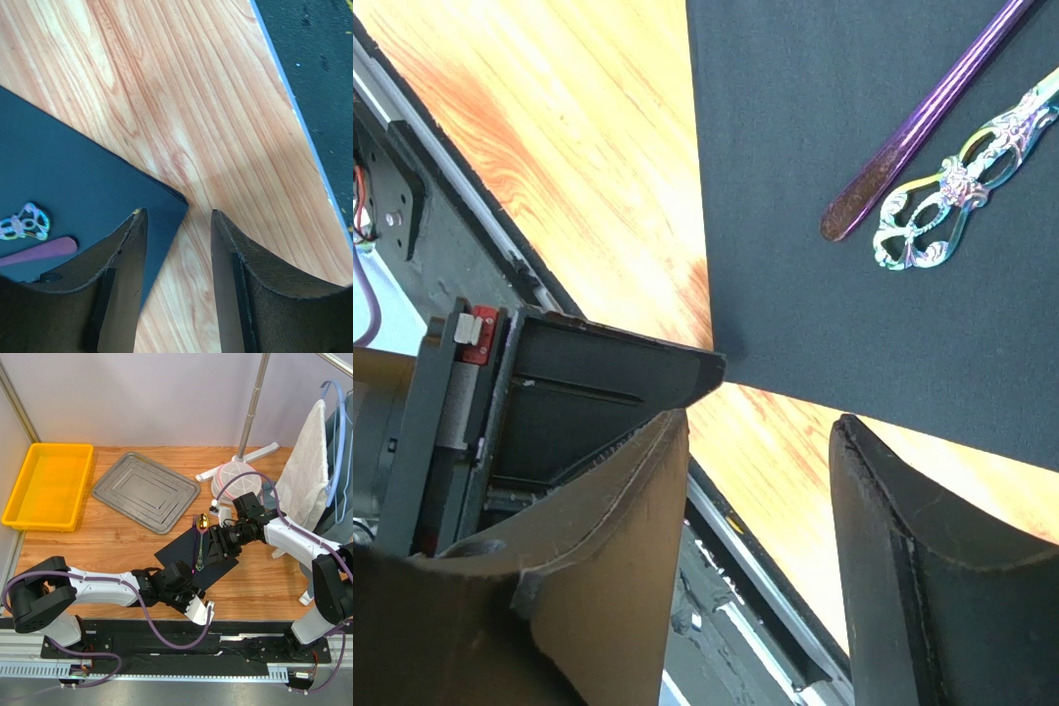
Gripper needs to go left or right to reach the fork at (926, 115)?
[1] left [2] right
2
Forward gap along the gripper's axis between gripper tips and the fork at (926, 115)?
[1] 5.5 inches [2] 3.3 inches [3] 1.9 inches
2
